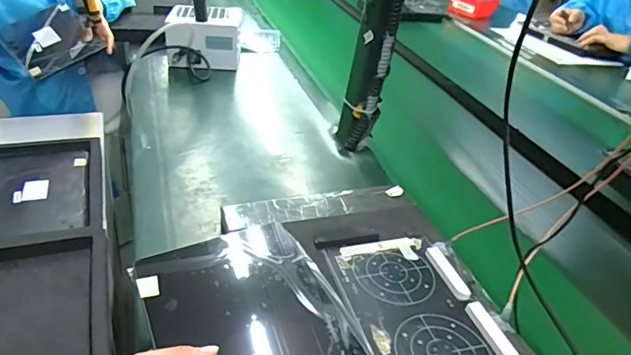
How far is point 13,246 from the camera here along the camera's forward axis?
629 millimetres

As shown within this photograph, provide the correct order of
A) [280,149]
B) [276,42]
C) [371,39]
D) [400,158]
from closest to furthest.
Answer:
[371,39] < [280,149] < [400,158] < [276,42]

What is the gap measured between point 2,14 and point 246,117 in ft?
2.036

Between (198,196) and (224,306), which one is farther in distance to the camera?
(198,196)

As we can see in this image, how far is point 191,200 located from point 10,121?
567 millimetres

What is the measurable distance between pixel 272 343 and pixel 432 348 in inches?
6.45

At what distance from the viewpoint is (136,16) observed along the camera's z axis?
1.184 metres

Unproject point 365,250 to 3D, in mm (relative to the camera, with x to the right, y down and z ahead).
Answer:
(57, 86, 572)

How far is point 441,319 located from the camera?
505 millimetres

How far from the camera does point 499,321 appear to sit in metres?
0.515

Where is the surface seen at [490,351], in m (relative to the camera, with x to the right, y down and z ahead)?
(0.166, 0.167, 0.483)

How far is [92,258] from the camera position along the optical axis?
663mm

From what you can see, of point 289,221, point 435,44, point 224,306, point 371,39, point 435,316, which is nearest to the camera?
point 224,306

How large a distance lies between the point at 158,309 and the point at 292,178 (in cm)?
34.2

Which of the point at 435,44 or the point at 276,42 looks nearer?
the point at 276,42

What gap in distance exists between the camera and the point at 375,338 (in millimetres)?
476

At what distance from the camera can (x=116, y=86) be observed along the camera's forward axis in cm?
122.9

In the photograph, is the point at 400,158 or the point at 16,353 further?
the point at 400,158

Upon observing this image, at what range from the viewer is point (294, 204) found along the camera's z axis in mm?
629

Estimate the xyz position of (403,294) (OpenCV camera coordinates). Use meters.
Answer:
(0.092, 0.125, 0.525)

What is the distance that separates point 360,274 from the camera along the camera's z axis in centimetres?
54.1

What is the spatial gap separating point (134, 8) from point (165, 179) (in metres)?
0.692

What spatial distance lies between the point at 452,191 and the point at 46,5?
0.999 metres
